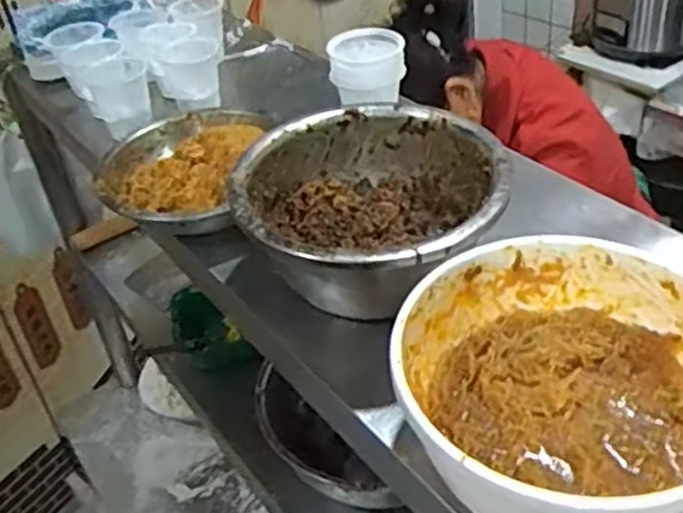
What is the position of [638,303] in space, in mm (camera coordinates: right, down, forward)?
(172, 27, 436)

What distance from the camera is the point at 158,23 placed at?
2.454 ft

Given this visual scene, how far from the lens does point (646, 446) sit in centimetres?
39.9

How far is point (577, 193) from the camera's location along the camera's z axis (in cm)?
57.8

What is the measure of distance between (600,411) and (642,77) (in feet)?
5.127

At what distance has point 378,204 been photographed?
572mm

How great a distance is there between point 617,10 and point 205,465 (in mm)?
1369

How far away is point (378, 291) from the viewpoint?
1.585 feet

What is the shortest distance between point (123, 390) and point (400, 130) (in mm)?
653

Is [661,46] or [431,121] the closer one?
[431,121]

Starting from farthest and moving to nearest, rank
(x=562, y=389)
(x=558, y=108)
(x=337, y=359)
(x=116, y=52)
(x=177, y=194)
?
(x=558, y=108), (x=116, y=52), (x=177, y=194), (x=337, y=359), (x=562, y=389)

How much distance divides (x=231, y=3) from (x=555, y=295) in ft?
4.044

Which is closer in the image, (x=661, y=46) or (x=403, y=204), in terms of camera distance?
(x=403, y=204)

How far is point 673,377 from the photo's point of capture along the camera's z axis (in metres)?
0.417

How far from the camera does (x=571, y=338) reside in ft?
1.457

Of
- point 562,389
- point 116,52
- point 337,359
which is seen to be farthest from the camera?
point 116,52

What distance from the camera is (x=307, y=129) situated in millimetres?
555

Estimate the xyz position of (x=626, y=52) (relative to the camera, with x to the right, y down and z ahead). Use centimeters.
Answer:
(67.9, -48.4, 175.3)

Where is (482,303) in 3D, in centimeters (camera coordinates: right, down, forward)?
(8.3, 2.8, 45.0)

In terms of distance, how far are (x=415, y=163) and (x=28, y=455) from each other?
1033 millimetres

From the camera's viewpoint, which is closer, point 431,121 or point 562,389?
point 562,389

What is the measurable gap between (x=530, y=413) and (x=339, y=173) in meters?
0.248

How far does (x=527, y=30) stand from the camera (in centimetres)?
206.7
